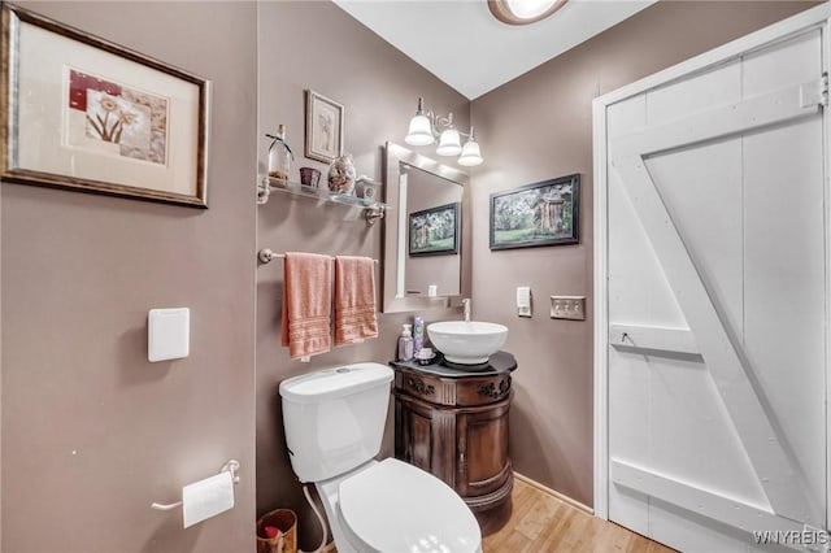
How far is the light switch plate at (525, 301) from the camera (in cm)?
191.4
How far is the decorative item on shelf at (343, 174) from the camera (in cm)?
136.1
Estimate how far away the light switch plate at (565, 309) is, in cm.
175.4
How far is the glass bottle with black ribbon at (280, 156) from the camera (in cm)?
127.9
